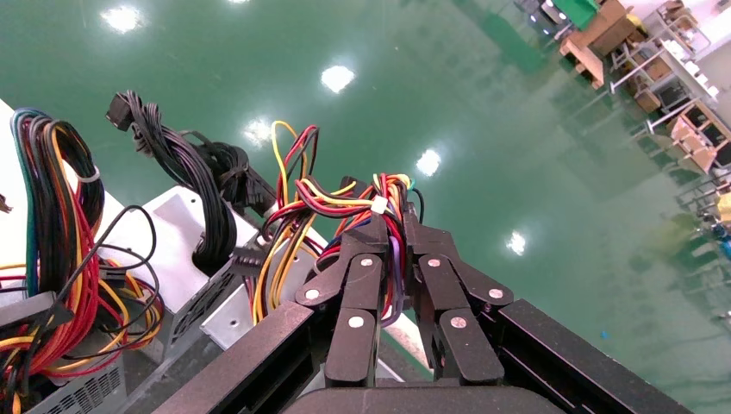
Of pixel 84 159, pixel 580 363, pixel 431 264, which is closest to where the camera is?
pixel 580 363

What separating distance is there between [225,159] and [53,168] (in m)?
0.209

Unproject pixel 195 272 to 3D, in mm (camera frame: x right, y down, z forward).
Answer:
(-112, 39, 243)

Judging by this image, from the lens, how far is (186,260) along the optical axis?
9.59 inches

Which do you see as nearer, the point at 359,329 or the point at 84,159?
the point at 359,329

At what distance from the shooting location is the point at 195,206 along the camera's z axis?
0.266 metres

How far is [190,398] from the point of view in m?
0.070

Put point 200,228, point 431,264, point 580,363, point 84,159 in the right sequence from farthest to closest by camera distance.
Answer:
1. point 200,228
2. point 84,159
3. point 431,264
4. point 580,363

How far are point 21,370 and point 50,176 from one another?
75 mm

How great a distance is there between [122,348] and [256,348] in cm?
16.0

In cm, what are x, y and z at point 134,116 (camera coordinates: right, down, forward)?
(-15.8, -6.4, 25.2)

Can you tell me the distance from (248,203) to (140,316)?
0.158 m

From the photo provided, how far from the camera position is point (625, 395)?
0.070m

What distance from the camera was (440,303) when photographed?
0.315 feet

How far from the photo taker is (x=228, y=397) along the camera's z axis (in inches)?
2.82

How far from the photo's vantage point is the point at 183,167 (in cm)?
25.2

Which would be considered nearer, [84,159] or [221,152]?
[84,159]

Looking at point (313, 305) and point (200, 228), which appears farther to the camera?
point (200, 228)

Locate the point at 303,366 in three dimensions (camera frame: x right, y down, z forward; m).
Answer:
(-0.017, 0.040, 0.095)

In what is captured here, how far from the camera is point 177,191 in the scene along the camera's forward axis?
0.870 ft

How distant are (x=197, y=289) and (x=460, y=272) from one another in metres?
0.189

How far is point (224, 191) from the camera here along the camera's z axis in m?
0.328

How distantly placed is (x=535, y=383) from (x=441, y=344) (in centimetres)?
2.4
